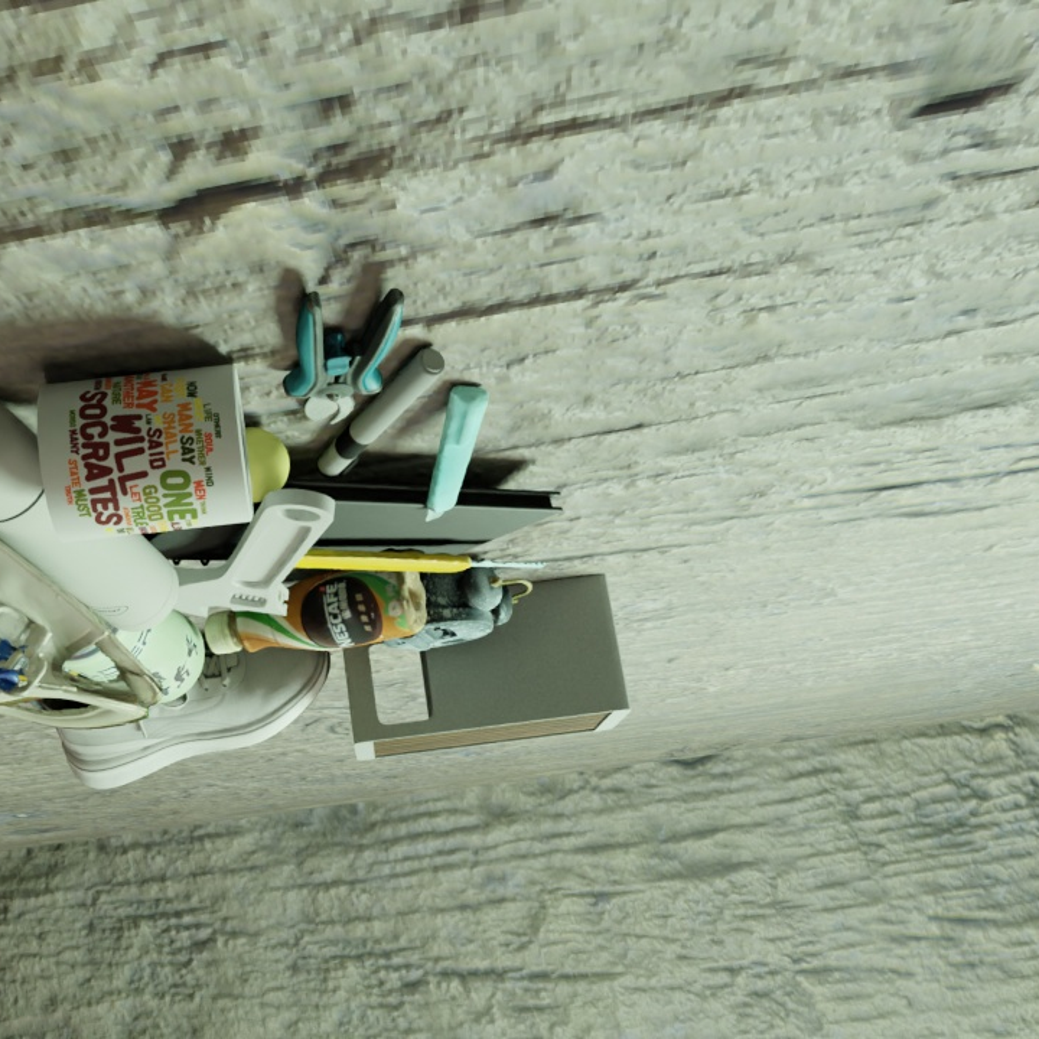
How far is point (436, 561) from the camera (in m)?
0.860
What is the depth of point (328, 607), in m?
0.967
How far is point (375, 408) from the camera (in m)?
0.684
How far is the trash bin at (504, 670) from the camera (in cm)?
114.6
